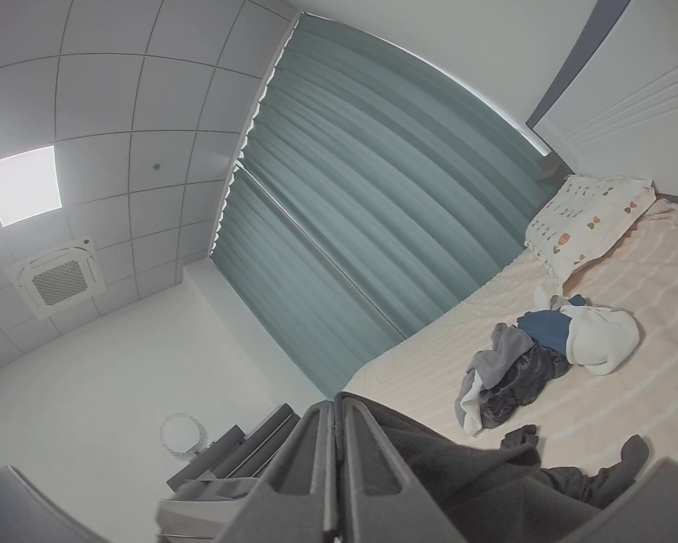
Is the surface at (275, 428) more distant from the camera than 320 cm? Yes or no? No.
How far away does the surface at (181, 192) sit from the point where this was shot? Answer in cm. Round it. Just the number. 219
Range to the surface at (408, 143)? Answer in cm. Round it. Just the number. 154
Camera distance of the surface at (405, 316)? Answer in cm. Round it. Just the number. 201
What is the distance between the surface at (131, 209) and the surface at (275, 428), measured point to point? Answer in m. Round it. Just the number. 2.85
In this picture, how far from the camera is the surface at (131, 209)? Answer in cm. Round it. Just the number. 181
